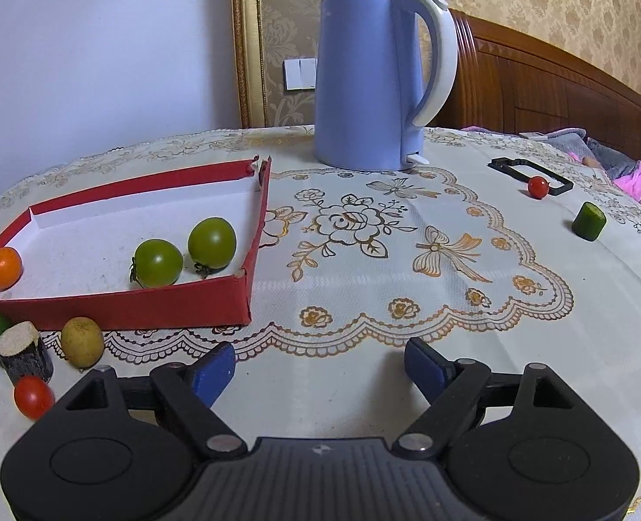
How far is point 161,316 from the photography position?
166 millimetres

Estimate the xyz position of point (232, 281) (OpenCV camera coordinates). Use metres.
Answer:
(-0.044, 0.010, 0.159)

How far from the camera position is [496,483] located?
0.131 ft

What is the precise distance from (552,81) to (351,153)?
3.795ft

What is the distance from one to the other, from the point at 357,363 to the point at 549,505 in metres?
0.126

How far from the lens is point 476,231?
0.256 m

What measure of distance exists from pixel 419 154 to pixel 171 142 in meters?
0.465

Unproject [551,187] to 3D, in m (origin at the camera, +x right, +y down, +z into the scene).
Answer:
(0.300, -0.097, 0.341)

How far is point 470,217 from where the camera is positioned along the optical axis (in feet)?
0.901

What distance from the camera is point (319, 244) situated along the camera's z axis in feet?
0.804

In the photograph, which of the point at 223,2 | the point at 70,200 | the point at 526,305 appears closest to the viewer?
the point at 526,305

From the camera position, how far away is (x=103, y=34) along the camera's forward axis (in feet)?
2.036

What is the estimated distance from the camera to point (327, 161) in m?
0.395

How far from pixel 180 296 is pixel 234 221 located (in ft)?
0.413

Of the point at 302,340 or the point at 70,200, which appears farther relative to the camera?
the point at 70,200

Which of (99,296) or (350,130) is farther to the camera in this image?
(350,130)

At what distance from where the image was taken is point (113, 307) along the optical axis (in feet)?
0.513

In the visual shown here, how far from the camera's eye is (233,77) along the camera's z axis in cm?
81.4

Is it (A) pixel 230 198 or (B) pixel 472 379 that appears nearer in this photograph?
(B) pixel 472 379

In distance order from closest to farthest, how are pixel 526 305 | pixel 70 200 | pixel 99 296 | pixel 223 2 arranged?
pixel 99 296
pixel 526 305
pixel 70 200
pixel 223 2

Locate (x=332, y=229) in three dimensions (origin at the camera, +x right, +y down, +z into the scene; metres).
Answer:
(0.010, -0.025, 0.263)

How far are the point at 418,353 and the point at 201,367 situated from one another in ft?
0.260

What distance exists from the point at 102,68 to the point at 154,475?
3.517 feet
